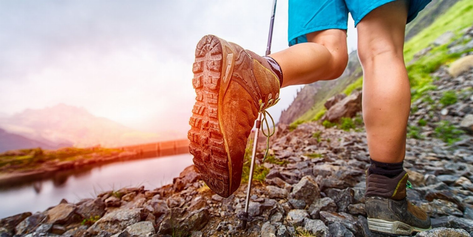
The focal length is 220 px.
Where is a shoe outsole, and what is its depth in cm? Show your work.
Location: (208, 117)
Opposite edges: (204, 36), (216, 193)
Size in the image = sqrt((216 - 204)**2 + (193 - 36)**2) = 157 px
True size ~ 30.0 cm
Distance from the camera = focal length * true size / size in the image = 220 * 30.0 / 157 = 42.0 cm
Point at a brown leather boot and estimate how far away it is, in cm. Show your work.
Location: (226, 109)
Opposite edges: (216, 193), (234, 43)
Size in the image = sqrt((234 - 216)**2 + (193 - 43)**2) = 151 px
True size ~ 28.8 cm
Distance from the camera = focal length * true size / size in the image = 220 * 28.8 / 151 = 42.0 cm
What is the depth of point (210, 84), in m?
0.418
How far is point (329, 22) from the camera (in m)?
0.585
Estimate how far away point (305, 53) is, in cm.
48.6
